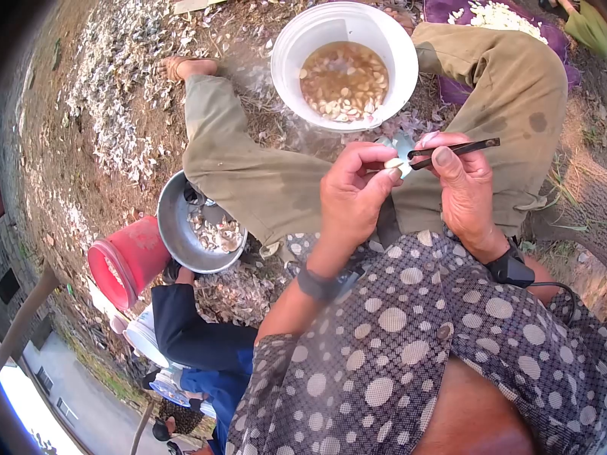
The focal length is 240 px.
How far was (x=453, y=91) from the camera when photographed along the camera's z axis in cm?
49.2

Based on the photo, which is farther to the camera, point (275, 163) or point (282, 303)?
point (275, 163)

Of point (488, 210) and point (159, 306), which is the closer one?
point (488, 210)

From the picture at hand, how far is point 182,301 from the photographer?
73.8 cm

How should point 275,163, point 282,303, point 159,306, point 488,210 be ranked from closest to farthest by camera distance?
point 488,210 < point 282,303 < point 275,163 < point 159,306

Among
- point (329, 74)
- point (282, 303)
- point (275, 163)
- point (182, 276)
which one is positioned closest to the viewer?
point (282, 303)

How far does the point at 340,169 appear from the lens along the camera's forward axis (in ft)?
0.807

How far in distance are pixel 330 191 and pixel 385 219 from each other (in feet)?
0.368

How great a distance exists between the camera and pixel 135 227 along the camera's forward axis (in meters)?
0.823

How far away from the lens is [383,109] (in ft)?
1.605

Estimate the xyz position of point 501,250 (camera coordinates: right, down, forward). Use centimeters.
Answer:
(24.4, 2.8, 21.3)

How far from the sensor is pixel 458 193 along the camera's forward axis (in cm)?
20.5

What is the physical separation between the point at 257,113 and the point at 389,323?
730mm

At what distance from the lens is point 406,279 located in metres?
0.226

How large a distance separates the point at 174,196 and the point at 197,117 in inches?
17.82

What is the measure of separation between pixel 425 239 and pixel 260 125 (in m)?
0.656

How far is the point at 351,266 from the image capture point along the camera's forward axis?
1.111ft

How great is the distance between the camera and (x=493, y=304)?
15.5 centimetres

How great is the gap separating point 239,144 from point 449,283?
0.439 m

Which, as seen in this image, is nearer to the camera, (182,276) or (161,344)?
(161,344)

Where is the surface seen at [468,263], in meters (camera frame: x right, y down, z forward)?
(0.206, 0.044, 0.238)

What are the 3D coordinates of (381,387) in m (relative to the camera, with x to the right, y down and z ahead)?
(0.058, 0.125, 0.144)

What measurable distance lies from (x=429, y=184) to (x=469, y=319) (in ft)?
0.778
